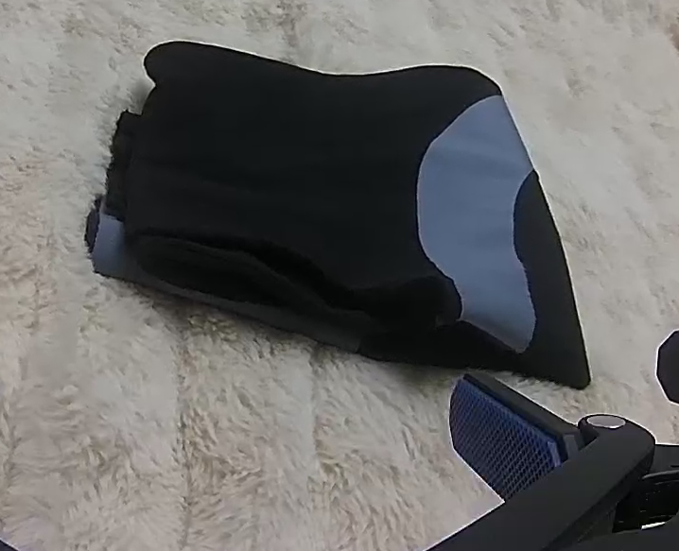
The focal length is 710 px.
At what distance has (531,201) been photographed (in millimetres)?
362

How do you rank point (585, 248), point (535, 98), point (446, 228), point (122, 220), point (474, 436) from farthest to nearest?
point (535, 98)
point (585, 248)
point (446, 228)
point (122, 220)
point (474, 436)

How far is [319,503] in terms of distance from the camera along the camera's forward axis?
0.238 meters

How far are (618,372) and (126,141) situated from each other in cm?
26.7

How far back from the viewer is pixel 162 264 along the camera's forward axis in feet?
0.856

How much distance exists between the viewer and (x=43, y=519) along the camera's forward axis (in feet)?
0.618

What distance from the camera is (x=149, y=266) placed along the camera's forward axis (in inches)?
10.19

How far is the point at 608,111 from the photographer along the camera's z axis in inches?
22.57

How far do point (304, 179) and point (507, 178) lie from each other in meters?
0.111

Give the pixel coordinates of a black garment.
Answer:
[320,199]

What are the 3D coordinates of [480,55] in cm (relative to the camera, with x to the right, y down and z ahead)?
(12.1, -17.8, 56.3)

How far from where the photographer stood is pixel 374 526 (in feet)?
0.789

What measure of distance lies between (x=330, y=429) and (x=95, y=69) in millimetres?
231

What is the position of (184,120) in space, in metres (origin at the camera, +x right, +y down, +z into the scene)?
(-0.074, -0.075, 0.332)

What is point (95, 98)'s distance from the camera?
33.7cm

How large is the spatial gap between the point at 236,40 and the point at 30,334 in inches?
11.10

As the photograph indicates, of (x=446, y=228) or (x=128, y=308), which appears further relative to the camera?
(x=446, y=228)

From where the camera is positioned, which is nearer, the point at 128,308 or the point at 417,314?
the point at 128,308
